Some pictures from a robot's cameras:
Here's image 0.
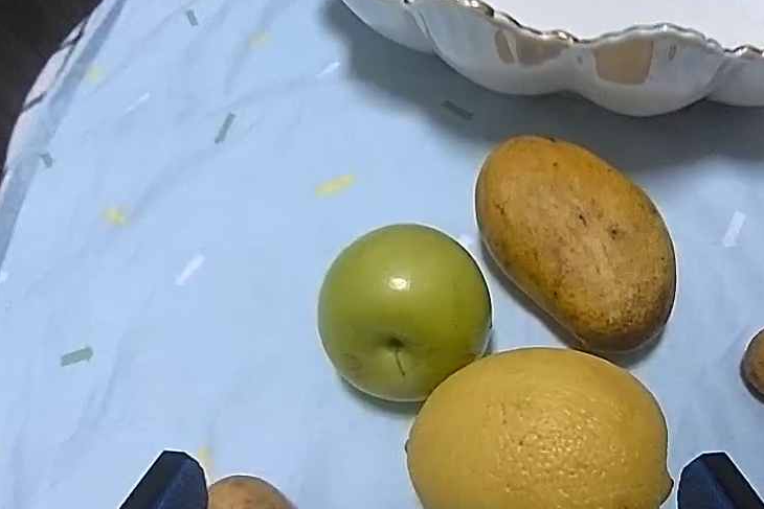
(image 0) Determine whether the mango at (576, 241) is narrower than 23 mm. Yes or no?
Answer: No
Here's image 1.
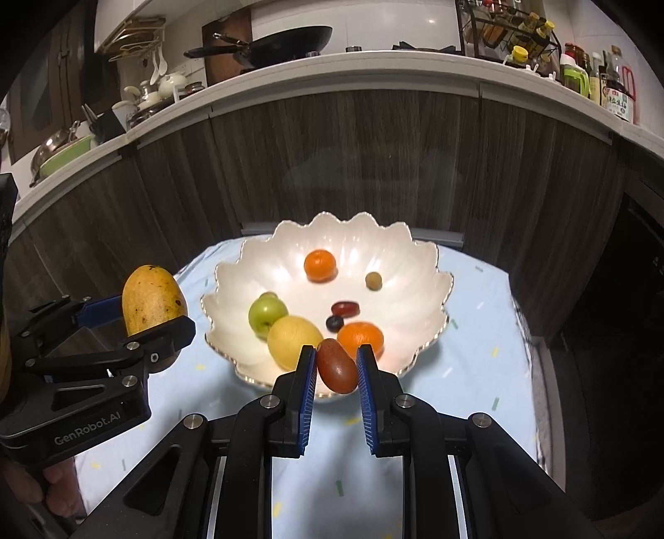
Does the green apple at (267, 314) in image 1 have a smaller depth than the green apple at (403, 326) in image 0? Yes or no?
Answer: No
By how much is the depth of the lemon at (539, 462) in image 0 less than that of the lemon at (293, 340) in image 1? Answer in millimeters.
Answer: 107 mm
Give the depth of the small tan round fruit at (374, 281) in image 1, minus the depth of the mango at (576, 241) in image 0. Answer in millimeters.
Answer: 154 mm
